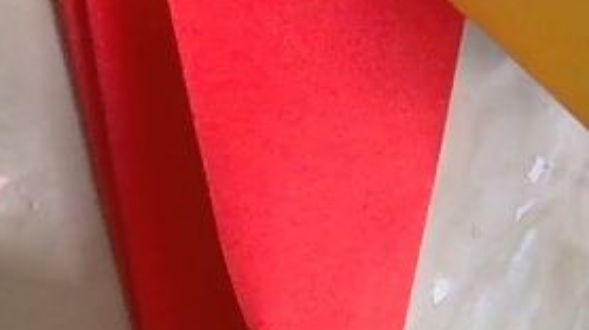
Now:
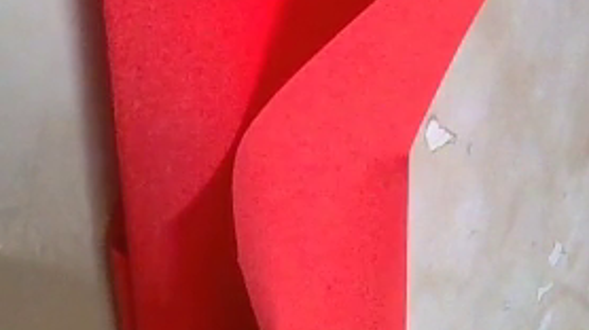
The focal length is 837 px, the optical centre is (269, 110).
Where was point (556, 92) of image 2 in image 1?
out of view
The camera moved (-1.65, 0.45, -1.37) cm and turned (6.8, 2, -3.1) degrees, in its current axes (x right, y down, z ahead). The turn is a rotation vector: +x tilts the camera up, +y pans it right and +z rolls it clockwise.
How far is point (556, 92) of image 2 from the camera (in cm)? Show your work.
Same point in image 1: out of view, so can't triangulate
Estimated depth ≈ 18.4 cm
